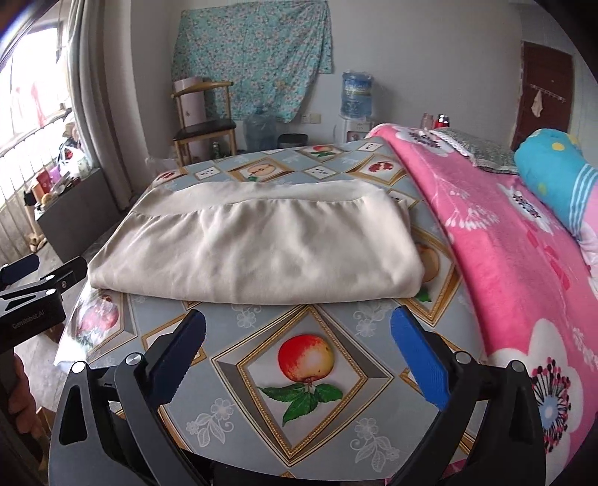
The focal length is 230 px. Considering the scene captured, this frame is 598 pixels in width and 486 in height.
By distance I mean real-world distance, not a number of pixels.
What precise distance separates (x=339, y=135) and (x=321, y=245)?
1.829 meters

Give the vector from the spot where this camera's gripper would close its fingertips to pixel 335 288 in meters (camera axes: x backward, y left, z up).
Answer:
(-0.113, -0.041, -0.008)

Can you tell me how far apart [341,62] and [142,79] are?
1.556 m

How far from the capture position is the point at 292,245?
0.944 ft

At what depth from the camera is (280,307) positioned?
0.259 m

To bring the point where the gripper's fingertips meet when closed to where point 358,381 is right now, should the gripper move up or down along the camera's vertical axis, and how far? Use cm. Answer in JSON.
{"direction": "down", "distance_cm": 9.4}

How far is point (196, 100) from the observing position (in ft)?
4.661

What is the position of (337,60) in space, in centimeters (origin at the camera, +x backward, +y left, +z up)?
(-140.4, -33.6, 153.6)

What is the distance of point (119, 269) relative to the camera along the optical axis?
266mm

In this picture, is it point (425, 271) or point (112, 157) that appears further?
point (112, 157)

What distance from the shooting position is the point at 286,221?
0.319 meters

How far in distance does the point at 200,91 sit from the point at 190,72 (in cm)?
41.3

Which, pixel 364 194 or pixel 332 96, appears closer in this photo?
pixel 364 194

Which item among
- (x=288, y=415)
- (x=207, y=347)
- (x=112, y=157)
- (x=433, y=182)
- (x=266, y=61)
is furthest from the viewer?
(x=266, y=61)

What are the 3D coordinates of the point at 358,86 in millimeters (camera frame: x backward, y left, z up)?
(-1389, -472, 1218)

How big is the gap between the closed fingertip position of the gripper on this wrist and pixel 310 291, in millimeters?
114

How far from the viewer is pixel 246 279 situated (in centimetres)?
25.0

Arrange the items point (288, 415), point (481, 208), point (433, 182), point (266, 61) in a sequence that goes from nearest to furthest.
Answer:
point (288, 415) < point (481, 208) < point (433, 182) < point (266, 61)

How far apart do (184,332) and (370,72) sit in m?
2.148

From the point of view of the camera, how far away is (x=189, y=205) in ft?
1.229

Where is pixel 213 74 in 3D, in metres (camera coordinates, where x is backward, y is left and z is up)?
(-1.431, 0.689, 1.446)

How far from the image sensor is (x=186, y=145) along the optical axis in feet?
4.771

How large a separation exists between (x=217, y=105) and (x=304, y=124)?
782 mm

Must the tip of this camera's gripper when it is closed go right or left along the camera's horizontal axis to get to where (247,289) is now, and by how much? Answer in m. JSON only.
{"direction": "left", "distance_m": 0.055}

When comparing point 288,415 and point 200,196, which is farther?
point 200,196

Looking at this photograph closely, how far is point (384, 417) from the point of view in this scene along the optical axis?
0.158m

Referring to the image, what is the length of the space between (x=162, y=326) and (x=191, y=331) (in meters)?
0.188
